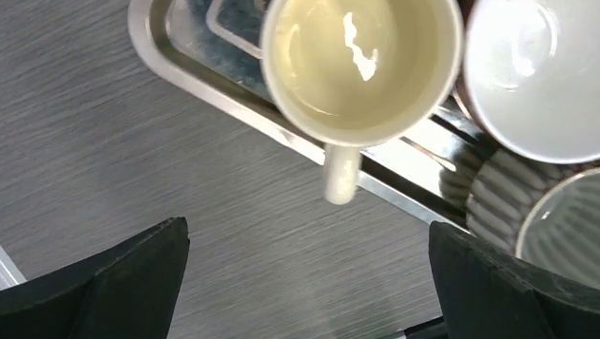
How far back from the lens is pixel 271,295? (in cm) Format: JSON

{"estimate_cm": 32.7}

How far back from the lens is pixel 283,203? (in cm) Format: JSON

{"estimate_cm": 30.2}

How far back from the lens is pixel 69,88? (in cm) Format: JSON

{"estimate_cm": 27.9}

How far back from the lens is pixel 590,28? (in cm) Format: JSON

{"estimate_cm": 20.9}

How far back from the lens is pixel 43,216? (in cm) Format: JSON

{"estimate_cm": 30.9}

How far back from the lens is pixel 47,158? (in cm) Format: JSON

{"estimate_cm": 29.5}

